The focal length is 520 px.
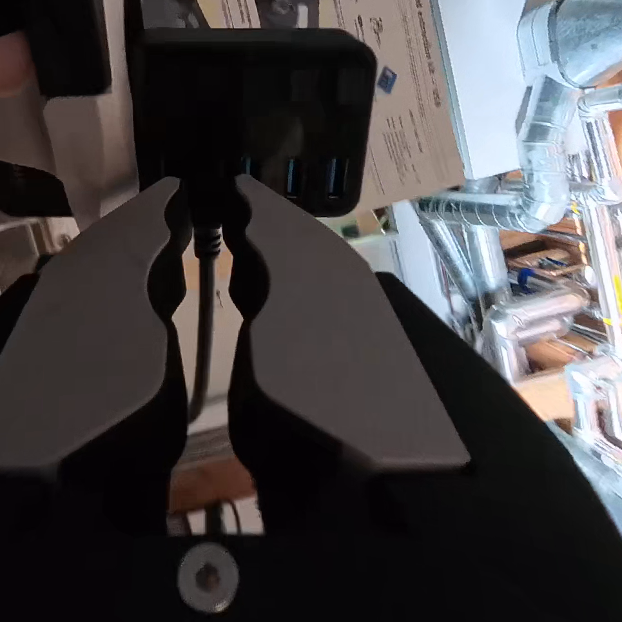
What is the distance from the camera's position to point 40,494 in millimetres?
62

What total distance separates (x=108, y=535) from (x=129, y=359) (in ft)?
0.085

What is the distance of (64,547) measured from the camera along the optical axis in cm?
5.4

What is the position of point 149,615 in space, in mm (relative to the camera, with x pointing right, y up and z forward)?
(-16, -27, 52)

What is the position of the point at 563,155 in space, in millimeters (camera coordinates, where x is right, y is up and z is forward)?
(1221, 809, 2769)

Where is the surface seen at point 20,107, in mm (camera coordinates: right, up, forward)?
(-66, 46, 102)

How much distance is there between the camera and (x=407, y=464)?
0.072 metres

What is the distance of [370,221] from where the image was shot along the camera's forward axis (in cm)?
437.6

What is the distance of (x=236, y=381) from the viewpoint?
8.0 cm

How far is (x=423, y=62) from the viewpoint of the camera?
56.7 cm

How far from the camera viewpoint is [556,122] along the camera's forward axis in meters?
2.705

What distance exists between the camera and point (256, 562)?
57 mm

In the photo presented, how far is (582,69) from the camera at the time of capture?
8.265 ft
